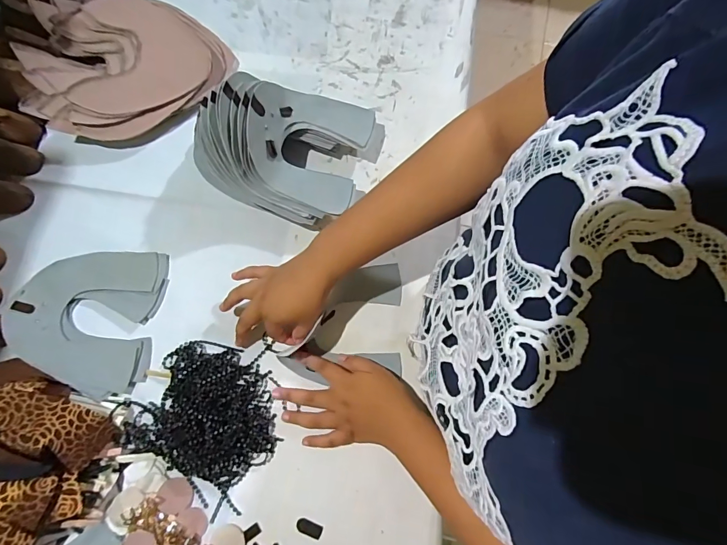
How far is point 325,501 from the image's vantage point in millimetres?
424

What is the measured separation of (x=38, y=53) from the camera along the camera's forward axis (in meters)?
0.51

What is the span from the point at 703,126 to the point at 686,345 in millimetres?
79

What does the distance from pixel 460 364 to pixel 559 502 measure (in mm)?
97

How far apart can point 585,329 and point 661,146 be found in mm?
78

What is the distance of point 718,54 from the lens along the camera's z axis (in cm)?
13.9

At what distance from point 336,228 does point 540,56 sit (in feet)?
5.06

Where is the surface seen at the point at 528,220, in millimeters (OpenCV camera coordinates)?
(82, -26, 193)

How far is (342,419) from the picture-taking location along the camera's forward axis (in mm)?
414

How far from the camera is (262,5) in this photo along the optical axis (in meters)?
0.59

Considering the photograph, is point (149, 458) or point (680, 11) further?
point (149, 458)

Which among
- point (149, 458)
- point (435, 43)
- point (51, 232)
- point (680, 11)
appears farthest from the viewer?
point (435, 43)

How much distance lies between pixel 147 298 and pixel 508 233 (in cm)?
44.4

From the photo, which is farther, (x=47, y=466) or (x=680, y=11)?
(x=47, y=466)

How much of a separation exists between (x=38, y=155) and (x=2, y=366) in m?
0.28

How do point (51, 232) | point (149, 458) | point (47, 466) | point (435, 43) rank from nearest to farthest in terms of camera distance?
point (47, 466) → point (149, 458) → point (51, 232) → point (435, 43)

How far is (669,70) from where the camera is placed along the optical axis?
0.15 m

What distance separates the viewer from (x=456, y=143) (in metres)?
0.33

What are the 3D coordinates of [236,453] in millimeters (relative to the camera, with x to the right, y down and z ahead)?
(-138, 196, 420)

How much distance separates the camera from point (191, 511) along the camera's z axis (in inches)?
16.39

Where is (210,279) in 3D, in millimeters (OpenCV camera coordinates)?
(-193, 8, 490)

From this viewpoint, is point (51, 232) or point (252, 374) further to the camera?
point (51, 232)

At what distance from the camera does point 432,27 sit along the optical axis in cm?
57.6
